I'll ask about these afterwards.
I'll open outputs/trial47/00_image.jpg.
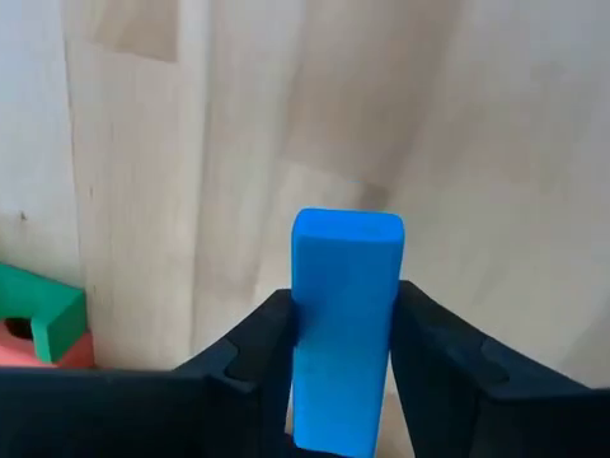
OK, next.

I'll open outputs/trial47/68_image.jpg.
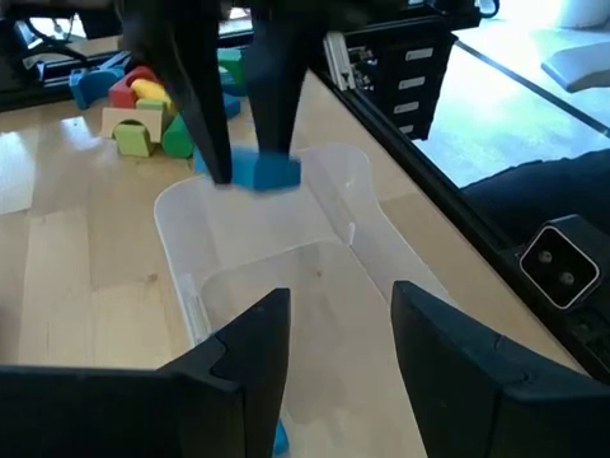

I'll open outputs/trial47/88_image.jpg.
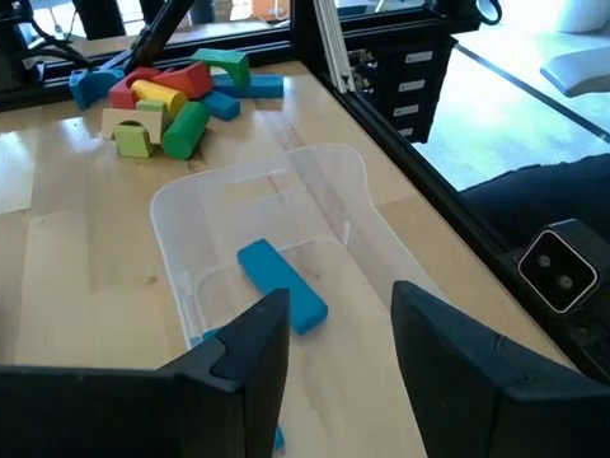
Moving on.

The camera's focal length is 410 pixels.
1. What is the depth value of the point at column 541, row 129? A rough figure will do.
The distance between the lens and the point at column 541, row 129 is 180 cm.
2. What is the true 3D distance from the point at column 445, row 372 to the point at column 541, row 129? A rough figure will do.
A straight line from the point at column 445, row 372 to the point at column 541, row 129 would be 203 cm long.
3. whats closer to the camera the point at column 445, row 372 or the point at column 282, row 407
Of the point at column 282, row 407 and the point at column 445, row 372, the one nearer the lens is the point at column 445, row 372.
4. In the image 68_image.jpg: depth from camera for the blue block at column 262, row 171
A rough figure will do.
The blue block at column 262, row 171 lies at roughly 18 cm from the camera.
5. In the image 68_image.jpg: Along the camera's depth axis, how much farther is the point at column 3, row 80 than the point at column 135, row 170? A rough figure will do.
The difference in camera distance, the point at column 3, row 80 minus the point at column 135, row 170, is 6 cm.
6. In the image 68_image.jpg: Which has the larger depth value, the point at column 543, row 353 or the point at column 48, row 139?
Of the point at column 543, row 353 and the point at column 48, row 139, the more distant from the viewpoint is the point at column 48, row 139.
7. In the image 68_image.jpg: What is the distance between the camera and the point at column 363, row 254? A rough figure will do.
The distance from the camera to the point at column 363, row 254 is 32 cm.
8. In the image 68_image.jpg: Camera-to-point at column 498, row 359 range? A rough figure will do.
The estimated depth of the point at column 498, row 359 from the camera is 7 cm.
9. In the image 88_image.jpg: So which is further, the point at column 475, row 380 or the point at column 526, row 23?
In terms of distance to the camera, between the point at column 475, row 380 and the point at column 526, row 23 the larger belongs to the point at column 526, row 23.
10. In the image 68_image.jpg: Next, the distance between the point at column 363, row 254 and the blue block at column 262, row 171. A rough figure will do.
The blue block at column 262, row 171 lies at a distance from the point at column 363, row 254 of about 16 cm.
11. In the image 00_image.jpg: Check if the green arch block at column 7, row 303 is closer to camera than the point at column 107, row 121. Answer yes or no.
no
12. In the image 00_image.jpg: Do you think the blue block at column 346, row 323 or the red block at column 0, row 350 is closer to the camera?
From the camera's viewpoint, the closer of the blue block at column 346, row 323 and the red block at column 0, row 350 is the blue block.
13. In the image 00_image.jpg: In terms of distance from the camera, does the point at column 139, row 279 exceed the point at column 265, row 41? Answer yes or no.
yes
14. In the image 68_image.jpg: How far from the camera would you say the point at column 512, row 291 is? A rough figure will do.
The estimated depth of the point at column 512, row 291 from the camera is 30 cm.
